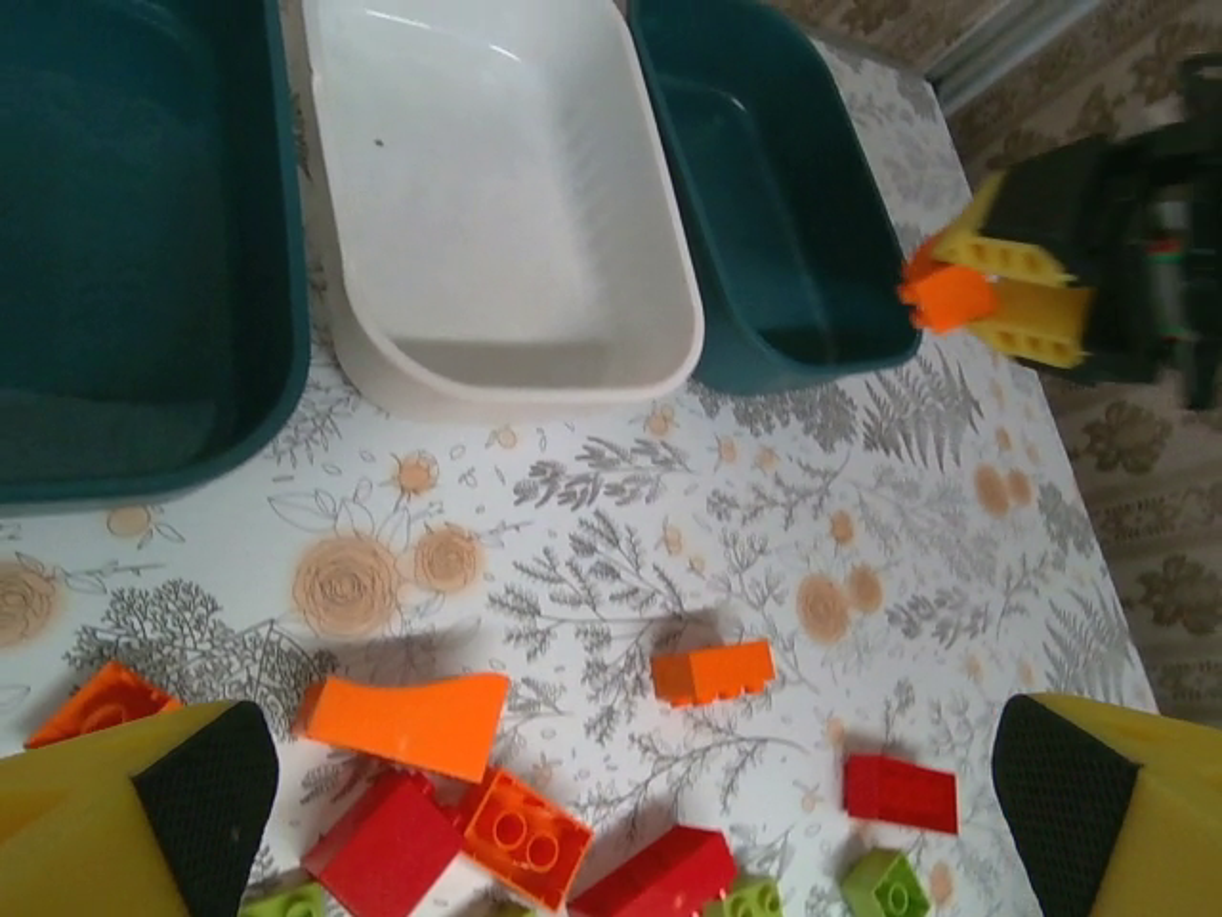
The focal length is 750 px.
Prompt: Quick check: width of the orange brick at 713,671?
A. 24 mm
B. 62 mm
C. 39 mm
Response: A. 24 mm

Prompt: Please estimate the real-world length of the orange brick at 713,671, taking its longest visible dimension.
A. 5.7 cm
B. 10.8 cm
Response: A. 5.7 cm

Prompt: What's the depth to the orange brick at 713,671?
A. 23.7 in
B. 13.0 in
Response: B. 13.0 in

